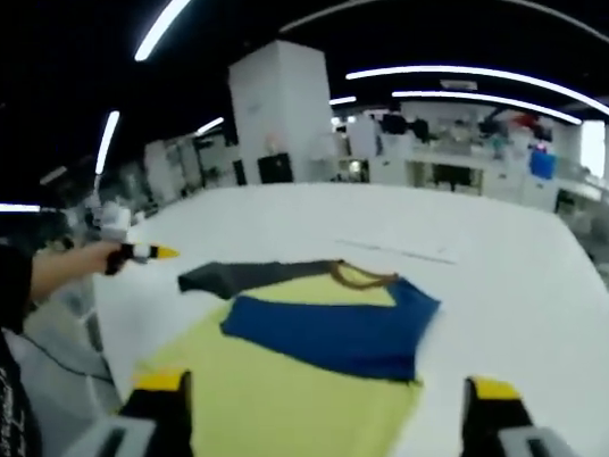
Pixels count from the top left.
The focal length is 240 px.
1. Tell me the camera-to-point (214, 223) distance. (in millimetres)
962 mm
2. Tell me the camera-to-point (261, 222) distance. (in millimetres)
851 mm
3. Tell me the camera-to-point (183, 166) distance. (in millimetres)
5601 mm
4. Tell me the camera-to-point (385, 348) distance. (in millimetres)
258 mm
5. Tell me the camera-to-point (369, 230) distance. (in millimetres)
636 mm
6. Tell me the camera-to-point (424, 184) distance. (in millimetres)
2742 mm
